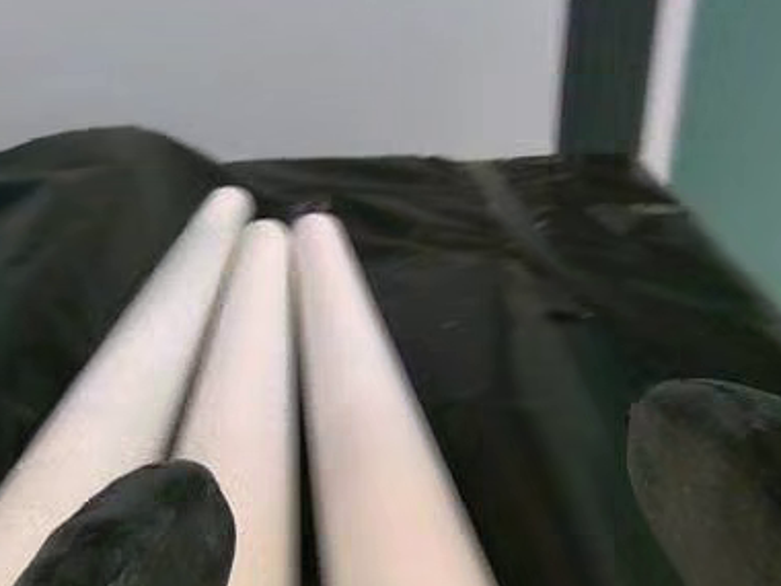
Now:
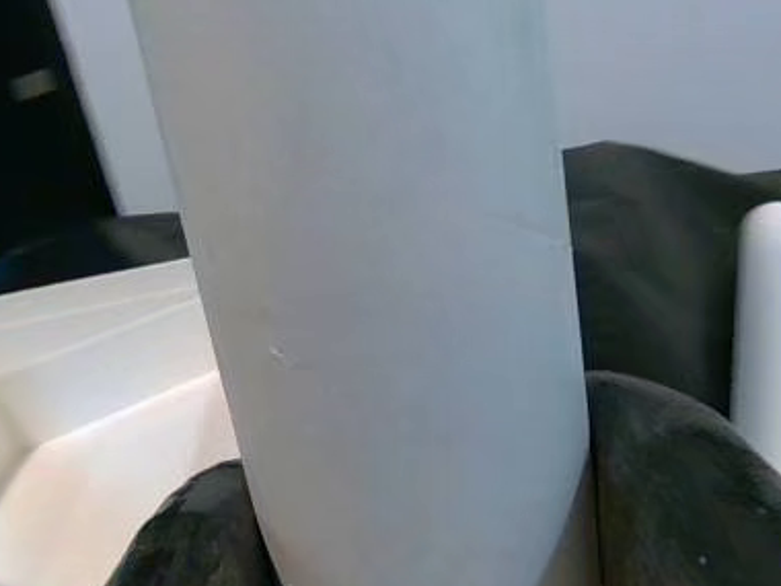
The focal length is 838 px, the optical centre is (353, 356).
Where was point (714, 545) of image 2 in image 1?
on the gripper
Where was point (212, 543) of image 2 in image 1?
on the gripper
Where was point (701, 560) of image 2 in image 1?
on the gripper
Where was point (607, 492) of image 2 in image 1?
on the gripper
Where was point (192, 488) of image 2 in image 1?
on the gripper
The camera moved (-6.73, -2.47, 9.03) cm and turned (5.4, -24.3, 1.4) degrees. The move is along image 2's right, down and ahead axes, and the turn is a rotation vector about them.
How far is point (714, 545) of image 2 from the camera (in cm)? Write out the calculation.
Same point in image 1: it moves with the camera, so can't triangulate
Depth ≈ 6.5 cm
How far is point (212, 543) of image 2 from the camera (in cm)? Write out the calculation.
Same point in image 1: it moves with the camera, so can't triangulate
Depth ≈ 7.6 cm
